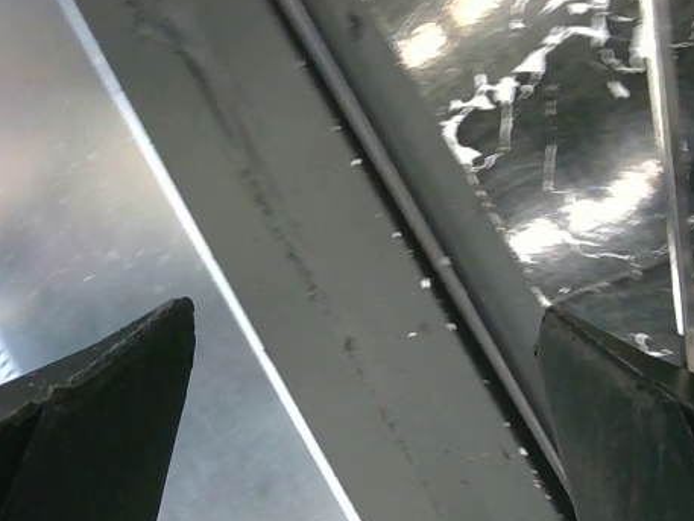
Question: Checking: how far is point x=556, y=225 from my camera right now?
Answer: Point x=556, y=225 sits about 22.1 cm away.

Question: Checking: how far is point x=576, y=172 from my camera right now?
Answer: Point x=576, y=172 sits about 21.1 cm away.

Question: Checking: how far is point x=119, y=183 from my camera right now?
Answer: Point x=119, y=183 sits about 37.5 cm away.

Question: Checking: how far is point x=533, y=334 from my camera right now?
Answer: Point x=533, y=334 sits about 24.4 cm away.

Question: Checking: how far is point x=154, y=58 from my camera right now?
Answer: Point x=154, y=58 sits about 31.8 cm away.

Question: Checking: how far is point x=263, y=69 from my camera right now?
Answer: Point x=263, y=69 sits about 27.9 cm away.

